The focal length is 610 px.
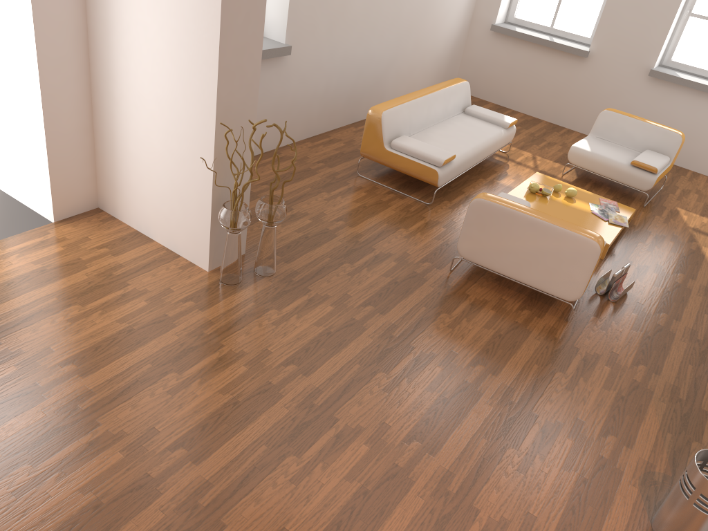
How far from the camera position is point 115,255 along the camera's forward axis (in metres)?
4.01

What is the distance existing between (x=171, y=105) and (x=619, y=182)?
15.2ft

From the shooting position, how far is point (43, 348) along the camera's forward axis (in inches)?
126

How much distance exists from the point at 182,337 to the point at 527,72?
6.56 meters

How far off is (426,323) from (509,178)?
293 centimetres

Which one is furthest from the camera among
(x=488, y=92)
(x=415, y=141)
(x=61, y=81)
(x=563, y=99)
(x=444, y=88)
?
(x=488, y=92)

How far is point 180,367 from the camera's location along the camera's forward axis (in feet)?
10.6

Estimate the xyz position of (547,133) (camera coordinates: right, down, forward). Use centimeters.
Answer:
(248, -169, 786)

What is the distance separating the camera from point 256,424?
9.86 feet

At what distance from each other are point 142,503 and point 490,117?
5.36 m

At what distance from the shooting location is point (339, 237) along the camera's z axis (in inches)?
185

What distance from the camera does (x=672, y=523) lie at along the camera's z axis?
2745 mm

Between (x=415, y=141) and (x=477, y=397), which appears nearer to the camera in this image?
(x=477, y=397)

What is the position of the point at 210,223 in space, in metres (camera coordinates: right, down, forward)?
(-0.90, -0.26, 3.83)

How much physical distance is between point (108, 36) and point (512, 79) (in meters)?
6.05

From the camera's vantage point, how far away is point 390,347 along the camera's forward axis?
3680 millimetres

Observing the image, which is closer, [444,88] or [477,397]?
[477,397]

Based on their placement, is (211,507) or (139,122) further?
(139,122)

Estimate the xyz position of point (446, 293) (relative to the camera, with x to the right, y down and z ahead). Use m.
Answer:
(0.65, 0.20, 4.29)

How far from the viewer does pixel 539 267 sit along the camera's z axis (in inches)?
163

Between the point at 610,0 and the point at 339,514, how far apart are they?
7125 mm

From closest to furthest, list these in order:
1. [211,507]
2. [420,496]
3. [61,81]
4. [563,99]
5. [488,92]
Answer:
[211,507]
[420,496]
[61,81]
[563,99]
[488,92]

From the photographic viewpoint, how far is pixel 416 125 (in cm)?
592
